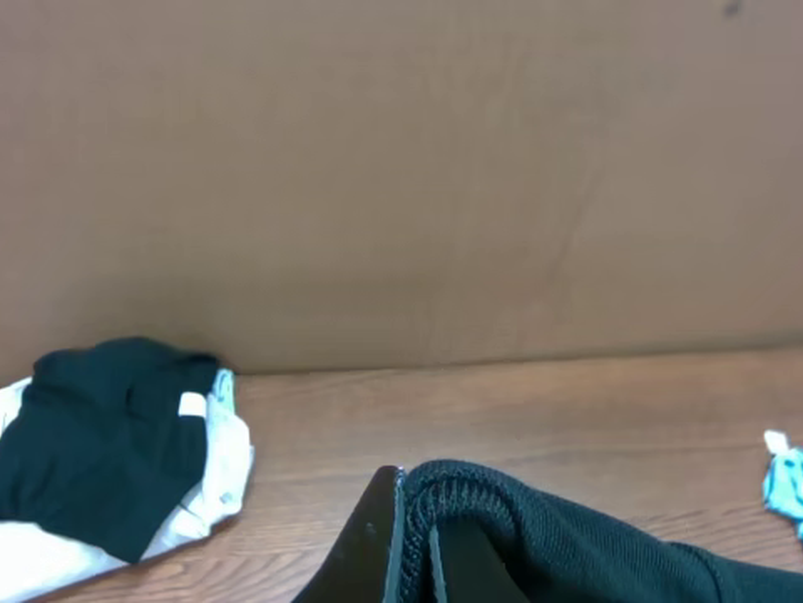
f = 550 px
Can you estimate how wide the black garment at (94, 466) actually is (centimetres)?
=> Approximately 20.7 cm
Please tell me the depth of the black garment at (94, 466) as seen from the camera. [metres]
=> Approximately 0.551 m
